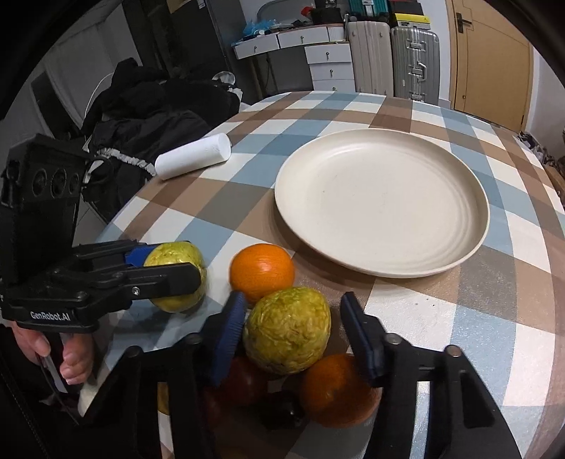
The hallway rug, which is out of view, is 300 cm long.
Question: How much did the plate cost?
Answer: I can't tell the plate's price from a photo.

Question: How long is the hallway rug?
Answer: 300 cm

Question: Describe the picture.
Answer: A robot gripper is over some fruit on a checked tablecloth beside an empty round plate, with another black robot arm at the left and suitcases and drawers in the background.

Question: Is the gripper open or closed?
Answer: The gripper at the bottom of the view is open.

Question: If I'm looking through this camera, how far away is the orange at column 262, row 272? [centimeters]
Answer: Approximately 13.3 centimeters.

